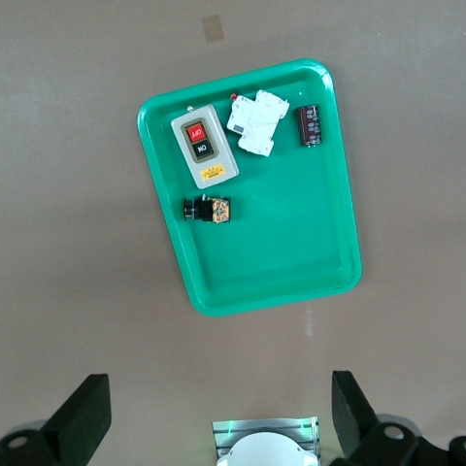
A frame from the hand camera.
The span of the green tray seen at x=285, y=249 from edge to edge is 0.26m.
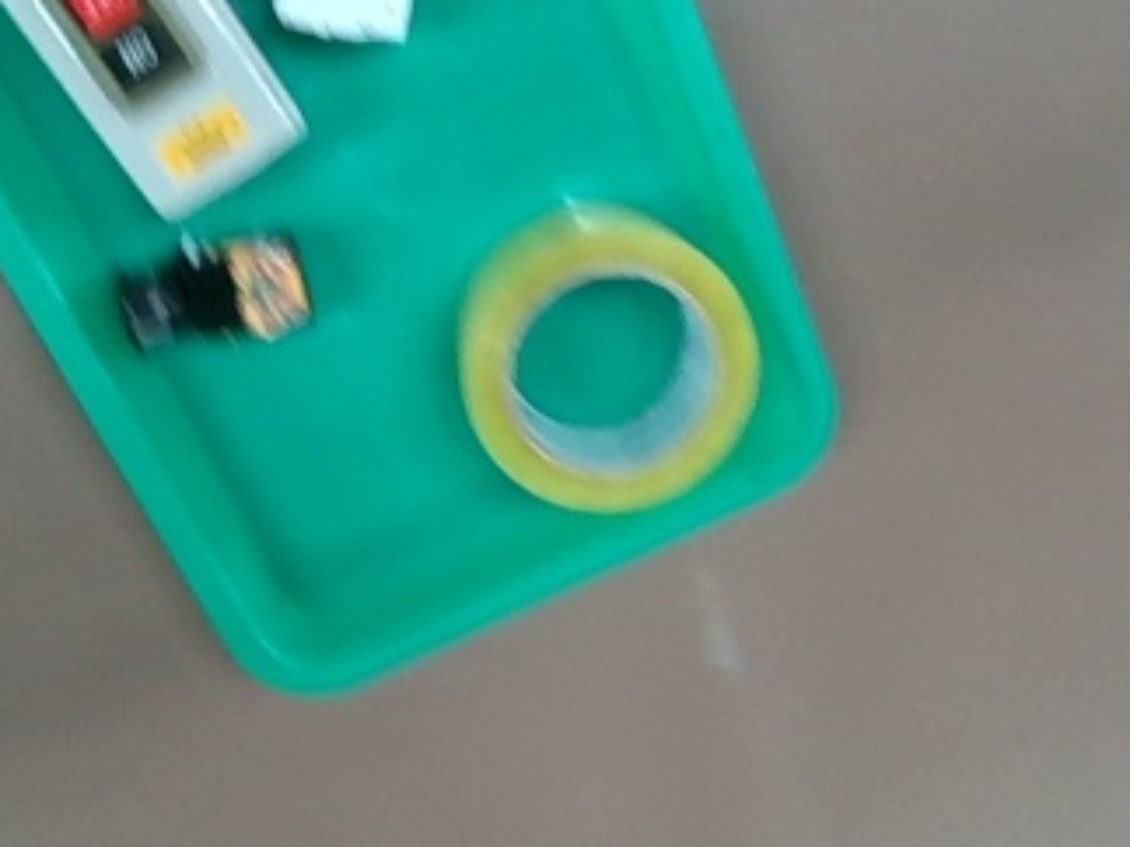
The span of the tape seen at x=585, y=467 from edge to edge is 0.12m.
